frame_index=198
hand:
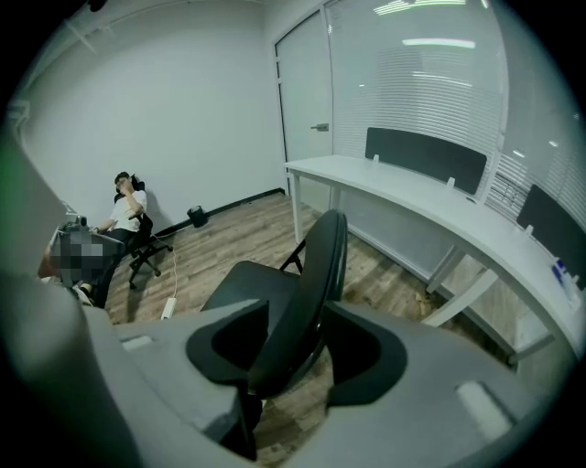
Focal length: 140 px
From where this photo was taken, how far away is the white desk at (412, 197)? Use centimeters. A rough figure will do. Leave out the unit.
40

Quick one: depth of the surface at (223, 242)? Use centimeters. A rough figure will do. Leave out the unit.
146

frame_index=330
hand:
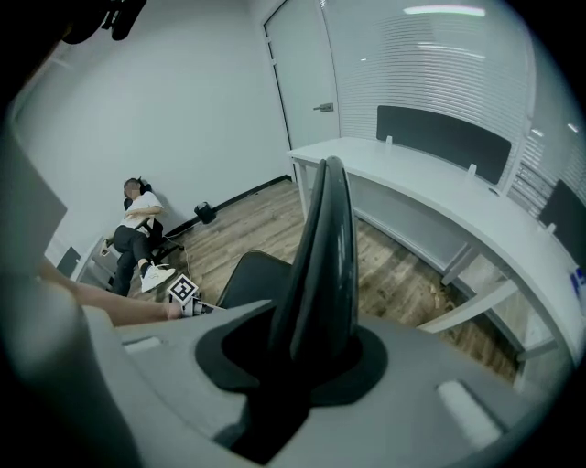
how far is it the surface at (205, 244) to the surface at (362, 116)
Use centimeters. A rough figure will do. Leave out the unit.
199

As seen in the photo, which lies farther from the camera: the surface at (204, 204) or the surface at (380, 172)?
surface at (204, 204)

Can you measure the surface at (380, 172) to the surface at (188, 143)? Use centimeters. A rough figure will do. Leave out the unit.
203

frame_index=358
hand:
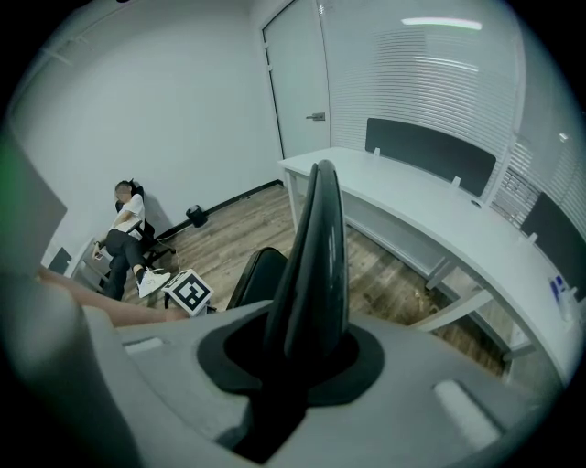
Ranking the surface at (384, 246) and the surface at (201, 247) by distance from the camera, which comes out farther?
surface at (201, 247)

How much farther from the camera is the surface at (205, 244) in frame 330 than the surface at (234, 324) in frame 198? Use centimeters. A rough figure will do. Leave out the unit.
143

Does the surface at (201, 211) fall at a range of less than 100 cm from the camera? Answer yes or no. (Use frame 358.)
No

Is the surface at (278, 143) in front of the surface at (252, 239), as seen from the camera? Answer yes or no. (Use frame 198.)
No

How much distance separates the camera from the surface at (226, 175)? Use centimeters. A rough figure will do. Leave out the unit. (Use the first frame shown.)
178

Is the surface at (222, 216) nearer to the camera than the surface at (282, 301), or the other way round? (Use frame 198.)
surface at (282, 301)

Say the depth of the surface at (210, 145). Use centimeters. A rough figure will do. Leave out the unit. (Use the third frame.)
142

